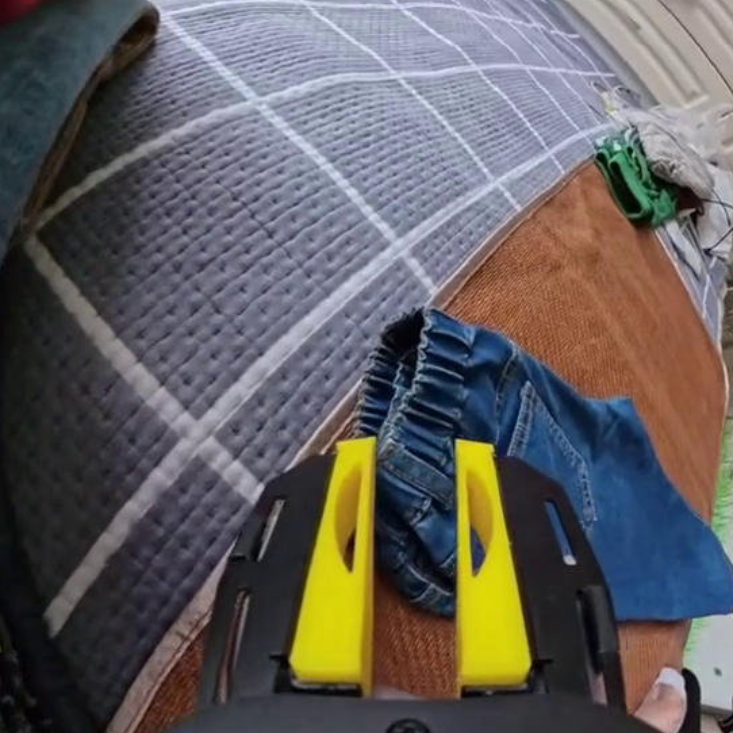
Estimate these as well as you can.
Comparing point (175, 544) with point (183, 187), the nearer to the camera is point (175, 544).
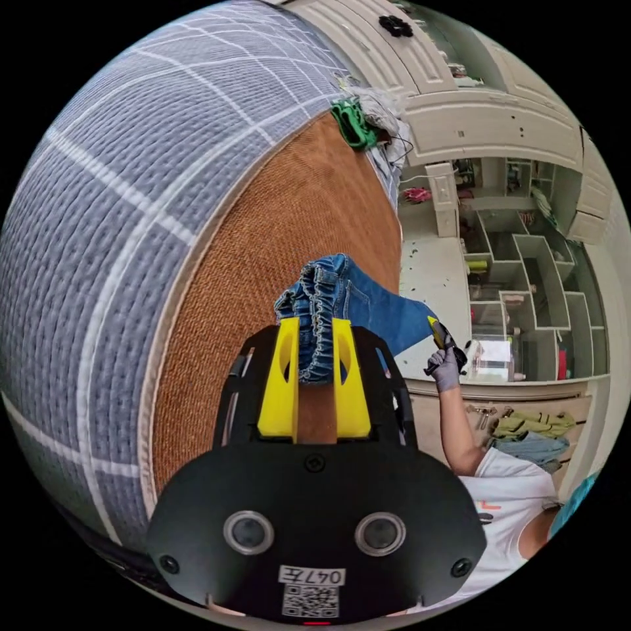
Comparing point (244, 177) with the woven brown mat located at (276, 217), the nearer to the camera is point (244, 177).
